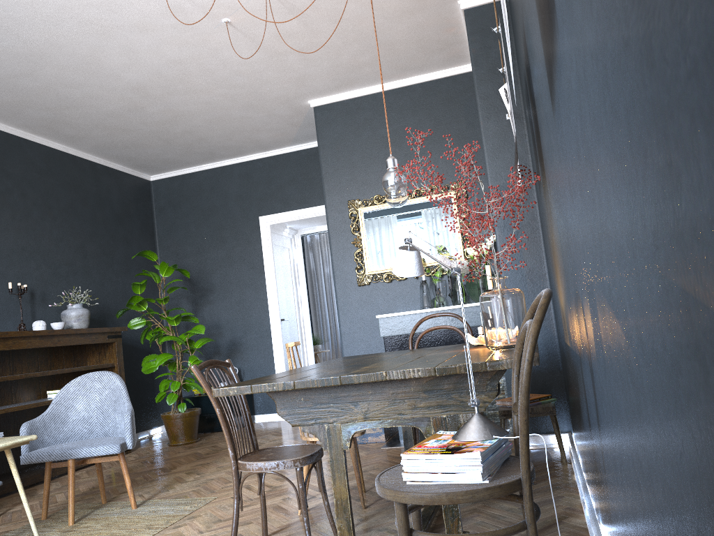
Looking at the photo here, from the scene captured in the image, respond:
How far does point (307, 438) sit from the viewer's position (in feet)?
10.1

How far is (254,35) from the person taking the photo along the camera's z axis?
434cm

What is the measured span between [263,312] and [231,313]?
0.40m

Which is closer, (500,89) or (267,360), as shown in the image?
(500,89)

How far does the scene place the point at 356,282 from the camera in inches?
215

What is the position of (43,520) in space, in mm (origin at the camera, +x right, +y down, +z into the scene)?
(-1806, 1395, 3562)

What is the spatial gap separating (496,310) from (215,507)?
2005mm

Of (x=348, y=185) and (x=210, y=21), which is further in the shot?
(x=348, y=185)

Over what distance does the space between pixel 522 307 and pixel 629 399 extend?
1477 millimetres

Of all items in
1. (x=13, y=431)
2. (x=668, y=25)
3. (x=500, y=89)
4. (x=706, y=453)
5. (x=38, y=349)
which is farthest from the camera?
(x=38, y=349)

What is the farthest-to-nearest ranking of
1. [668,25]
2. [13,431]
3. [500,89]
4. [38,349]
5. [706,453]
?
[38,349] → [13,431] → [500,89] → [706,453] → [668,25]

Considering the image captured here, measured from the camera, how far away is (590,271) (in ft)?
4.24

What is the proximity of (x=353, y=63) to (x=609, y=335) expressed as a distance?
430 cm

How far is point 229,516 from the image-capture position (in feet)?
10.4

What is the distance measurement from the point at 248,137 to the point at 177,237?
1.64 metres

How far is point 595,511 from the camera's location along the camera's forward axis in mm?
2435

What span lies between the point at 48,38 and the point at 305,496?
3427 mm

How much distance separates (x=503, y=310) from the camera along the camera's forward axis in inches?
94.6

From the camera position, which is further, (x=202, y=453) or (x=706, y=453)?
(x=202, y=453)

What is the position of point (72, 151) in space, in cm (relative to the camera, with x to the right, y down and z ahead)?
(-283, -126, 616)

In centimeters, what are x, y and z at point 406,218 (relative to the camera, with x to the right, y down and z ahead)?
(43, -51, 535)

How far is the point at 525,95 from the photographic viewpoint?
3.59m

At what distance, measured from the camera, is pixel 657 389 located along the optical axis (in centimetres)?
71
